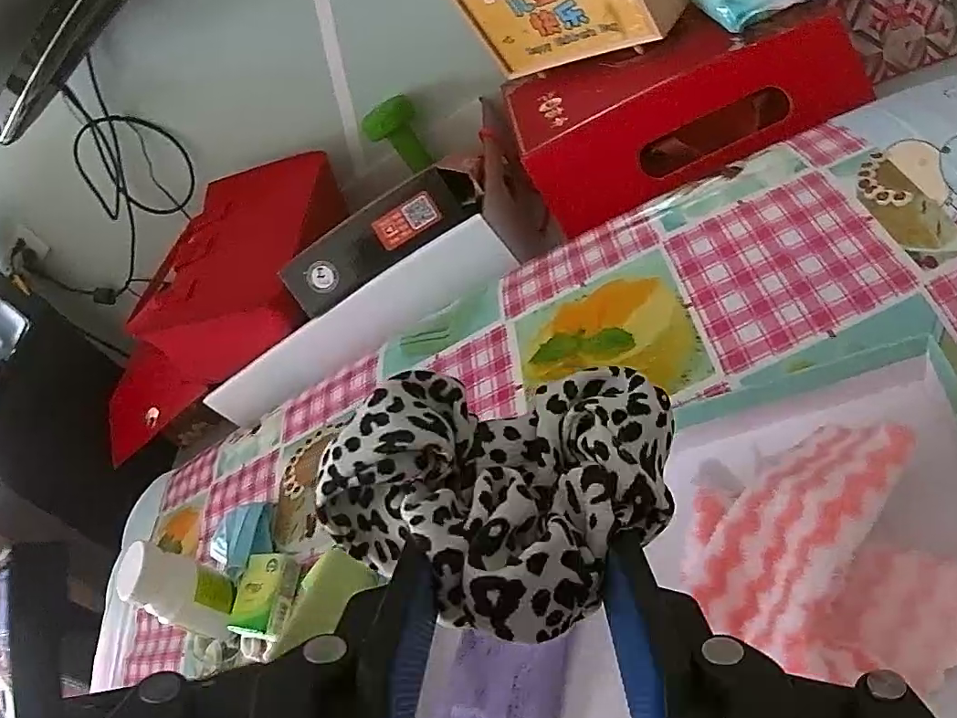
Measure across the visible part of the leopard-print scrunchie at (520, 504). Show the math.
Real size ≈ 8.0 cm
Edges: (317, 509), (672, 502)
Size in the image = √((672 - 317)² + (509 - 502)²) = 355 px
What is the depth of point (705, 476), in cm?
25.3
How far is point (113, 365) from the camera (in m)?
0.808
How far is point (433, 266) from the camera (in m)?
0.479
